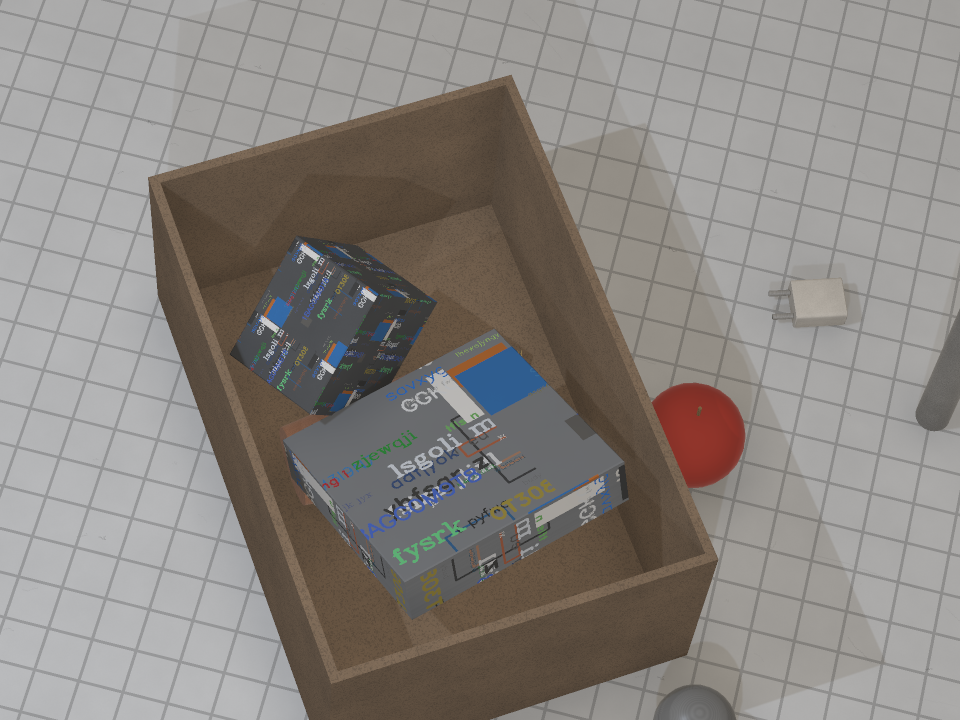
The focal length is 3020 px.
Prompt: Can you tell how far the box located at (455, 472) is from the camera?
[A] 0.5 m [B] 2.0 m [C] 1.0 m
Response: [B]

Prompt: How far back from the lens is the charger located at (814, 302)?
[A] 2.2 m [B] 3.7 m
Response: [A]

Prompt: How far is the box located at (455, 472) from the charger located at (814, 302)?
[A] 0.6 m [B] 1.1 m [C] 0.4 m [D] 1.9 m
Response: [C]

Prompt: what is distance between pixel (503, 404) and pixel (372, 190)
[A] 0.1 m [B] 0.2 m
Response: [B]

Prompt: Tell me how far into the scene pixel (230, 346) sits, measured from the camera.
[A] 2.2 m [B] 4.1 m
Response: [A]

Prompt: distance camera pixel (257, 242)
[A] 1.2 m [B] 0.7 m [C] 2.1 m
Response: [C]

